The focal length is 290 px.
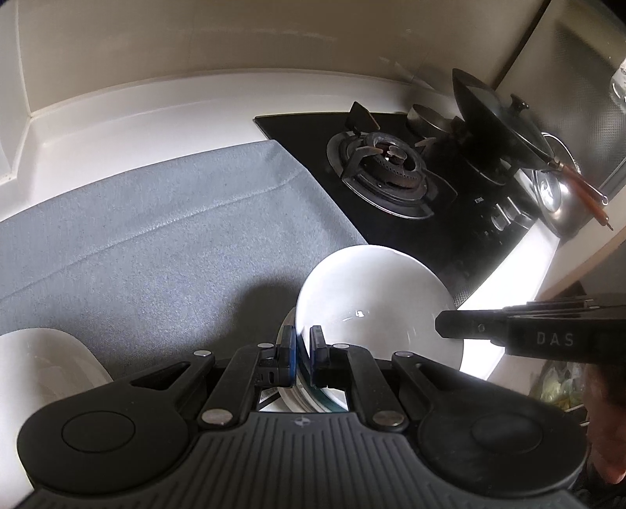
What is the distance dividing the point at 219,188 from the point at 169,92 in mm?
231

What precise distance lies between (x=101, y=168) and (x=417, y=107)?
65.9 centimetres

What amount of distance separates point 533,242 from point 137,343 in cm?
75.3

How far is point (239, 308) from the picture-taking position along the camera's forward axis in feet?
0.850

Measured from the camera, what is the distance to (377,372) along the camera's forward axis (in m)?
0.082

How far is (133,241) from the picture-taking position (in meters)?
0.258

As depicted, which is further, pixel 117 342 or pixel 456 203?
pixel 456 203

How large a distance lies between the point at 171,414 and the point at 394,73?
82.3cm

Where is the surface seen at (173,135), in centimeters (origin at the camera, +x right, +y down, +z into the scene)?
(-19.5, -18.1, 36.7)

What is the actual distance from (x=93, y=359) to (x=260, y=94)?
0.507 metres

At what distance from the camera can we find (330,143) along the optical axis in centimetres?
44.8

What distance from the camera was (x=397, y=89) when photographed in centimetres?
67.0

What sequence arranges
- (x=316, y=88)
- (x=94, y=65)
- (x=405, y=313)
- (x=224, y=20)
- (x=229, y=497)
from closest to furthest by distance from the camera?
(x=229, y=497) → (x=405, y=313) → (x=94, y=65) → (x=224, y=20) → (x=316, y=88)

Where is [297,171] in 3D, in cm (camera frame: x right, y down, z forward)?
(-1.3, -11.5, 37.0)

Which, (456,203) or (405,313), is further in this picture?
(456,203)

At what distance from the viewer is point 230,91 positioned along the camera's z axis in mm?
448

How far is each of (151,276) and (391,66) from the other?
0.719 m

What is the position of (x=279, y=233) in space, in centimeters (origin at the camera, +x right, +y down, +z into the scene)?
(-2.9, -2.8, 31.8)

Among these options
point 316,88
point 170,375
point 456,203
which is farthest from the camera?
point 316,88

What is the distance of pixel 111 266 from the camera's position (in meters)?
0.236

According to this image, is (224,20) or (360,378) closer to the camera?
(360,378)

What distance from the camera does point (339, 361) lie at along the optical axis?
10.6cm

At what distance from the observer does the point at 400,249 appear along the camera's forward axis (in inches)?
14.19
